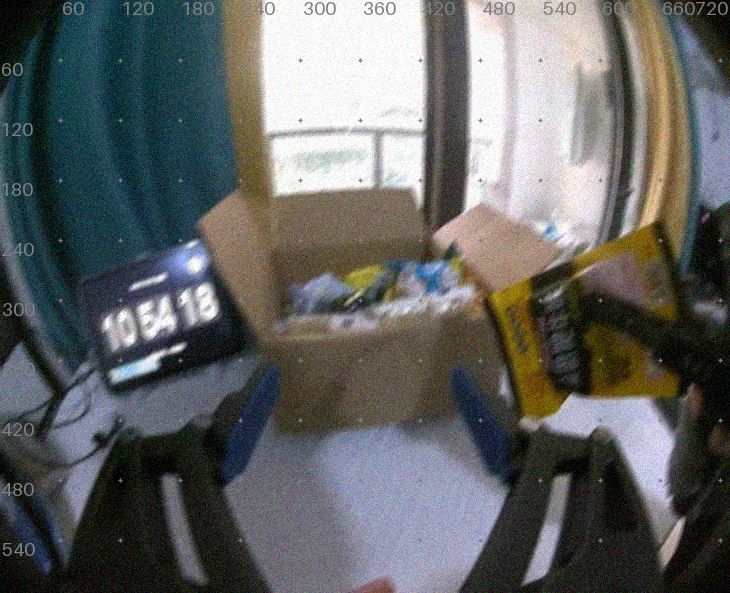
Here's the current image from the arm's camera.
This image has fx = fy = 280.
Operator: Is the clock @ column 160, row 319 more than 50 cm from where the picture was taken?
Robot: no
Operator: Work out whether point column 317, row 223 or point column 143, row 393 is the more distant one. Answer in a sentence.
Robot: It would be point column 317, row 223.
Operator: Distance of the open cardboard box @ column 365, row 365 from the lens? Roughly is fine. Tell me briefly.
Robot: Approximately 25 cm.
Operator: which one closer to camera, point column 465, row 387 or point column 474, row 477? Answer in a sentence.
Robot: Point column 465, row 387 is nearer the lens.
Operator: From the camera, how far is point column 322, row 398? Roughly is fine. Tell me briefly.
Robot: Around 25 cm.
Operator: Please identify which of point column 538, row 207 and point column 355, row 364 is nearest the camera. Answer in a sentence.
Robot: It looks like point column 355, row 364 is nearer.
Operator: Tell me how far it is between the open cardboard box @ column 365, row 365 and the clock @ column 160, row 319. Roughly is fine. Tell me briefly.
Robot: Straight line: 30 cm.
